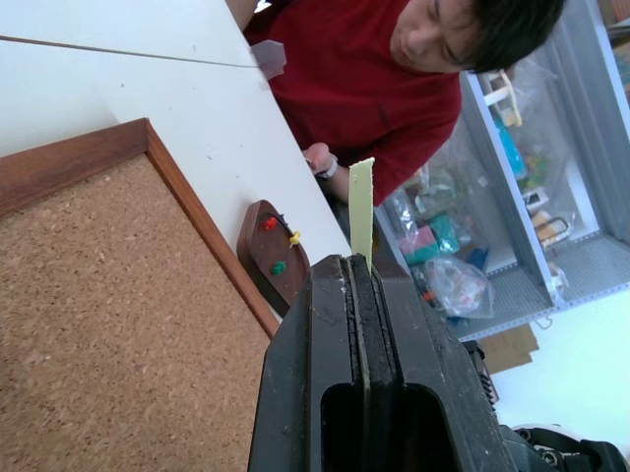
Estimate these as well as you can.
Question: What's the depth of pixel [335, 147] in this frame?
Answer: about 34.7 inches

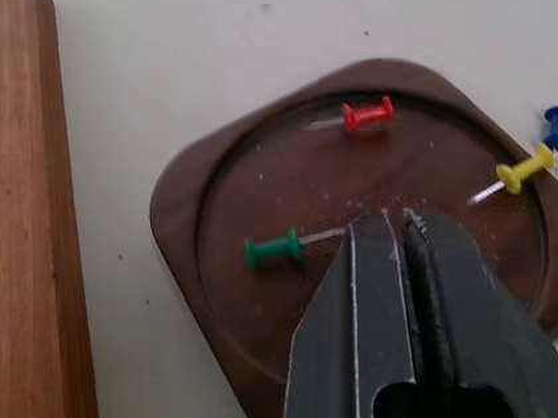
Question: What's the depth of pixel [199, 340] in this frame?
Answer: about 4.9 inches

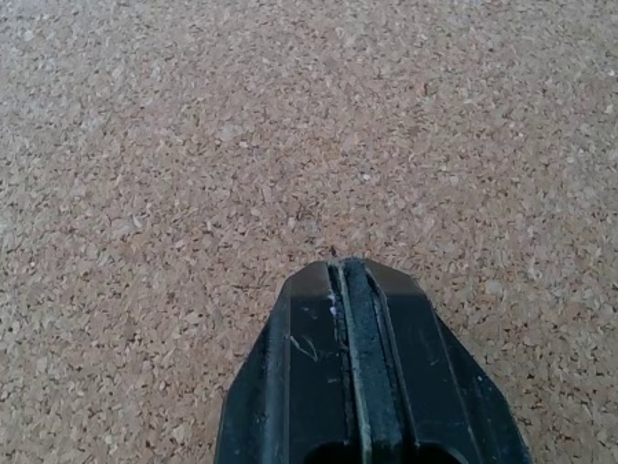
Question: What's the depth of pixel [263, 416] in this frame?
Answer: about 2.5 inches

